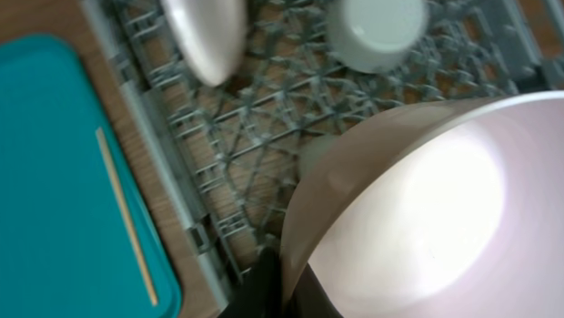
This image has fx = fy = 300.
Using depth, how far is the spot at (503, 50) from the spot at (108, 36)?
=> Just about 50.8 centimetres.
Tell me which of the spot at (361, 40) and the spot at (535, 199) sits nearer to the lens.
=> That would be the spot at (535, 199).
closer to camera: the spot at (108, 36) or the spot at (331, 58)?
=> The spot at (108, 36), by the look of it.
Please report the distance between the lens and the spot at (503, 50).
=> Estimated at 41.7 centimetres.
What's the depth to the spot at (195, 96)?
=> About 38.4 centimetres from the camera.
